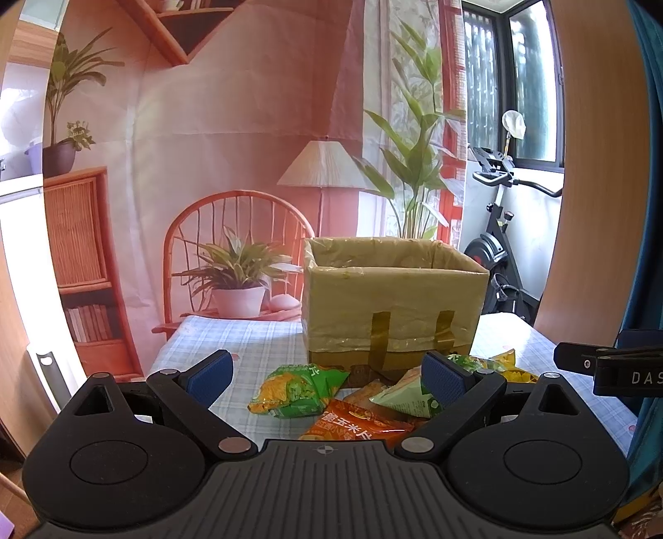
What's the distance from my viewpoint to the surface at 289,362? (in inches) 23.0 inches
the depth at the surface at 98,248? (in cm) 61.1 centimetres
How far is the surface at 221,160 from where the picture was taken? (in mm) 660 millimetres
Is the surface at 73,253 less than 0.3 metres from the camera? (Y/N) N
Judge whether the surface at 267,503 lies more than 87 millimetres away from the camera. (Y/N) N
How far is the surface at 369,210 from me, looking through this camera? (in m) 0.831 metres
